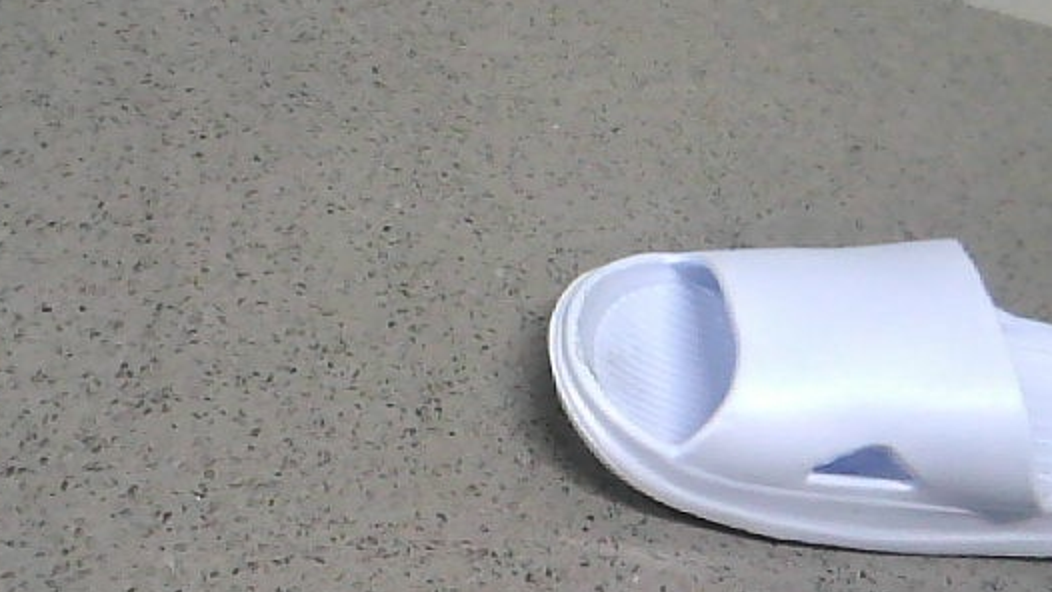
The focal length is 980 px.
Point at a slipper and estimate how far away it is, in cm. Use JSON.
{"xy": [845, 399], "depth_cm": 26.9}
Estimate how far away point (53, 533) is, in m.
0.239
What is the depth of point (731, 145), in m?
0.410
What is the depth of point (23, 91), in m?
0.328
